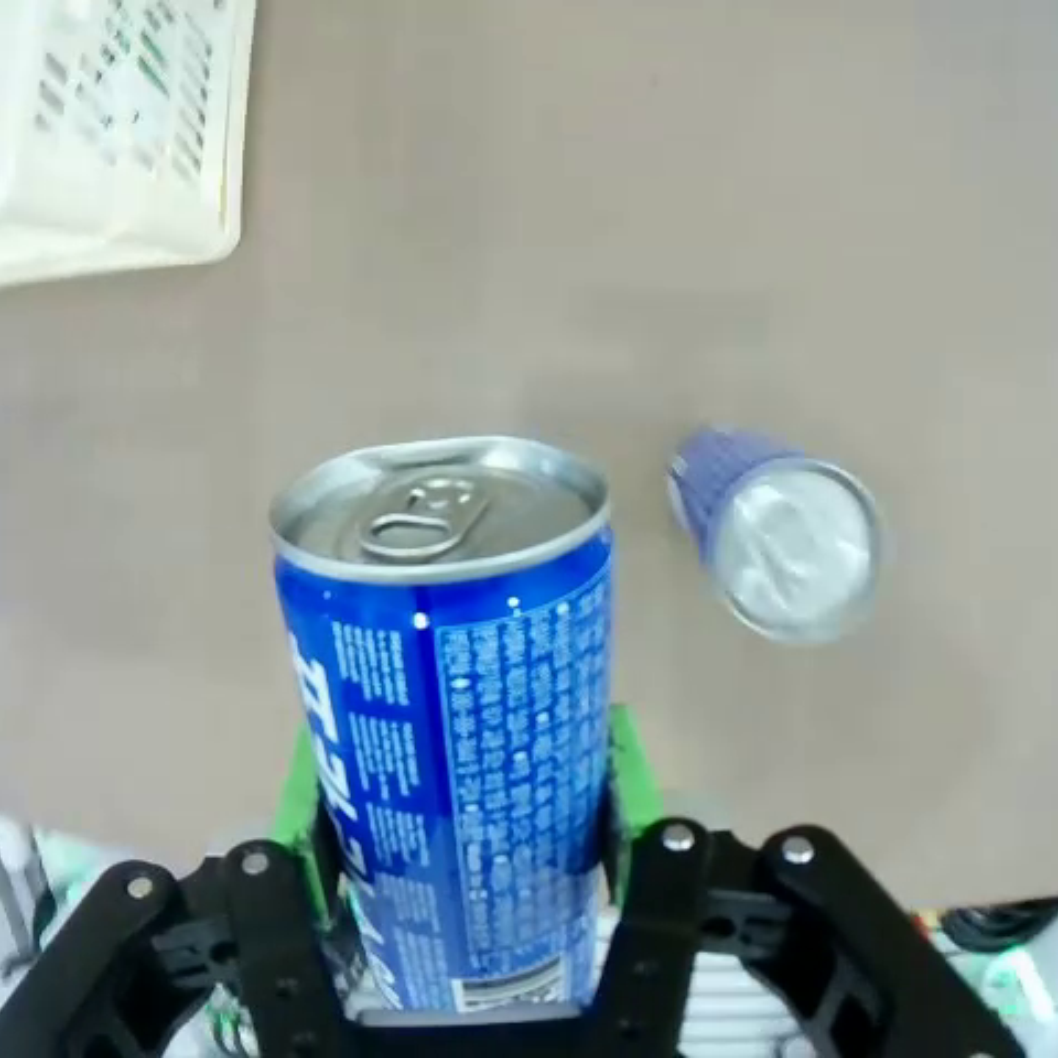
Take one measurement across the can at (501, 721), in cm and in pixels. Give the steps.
Physical size ~ 4.9 cm
Edge pixels: (313, 737), (607, 713)
Size in the image = sqrt((607 - 313)**2 + (737 - 713)**2) = 295 px
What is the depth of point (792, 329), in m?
0.323
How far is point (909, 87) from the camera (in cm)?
28.7
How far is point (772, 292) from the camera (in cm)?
32.1
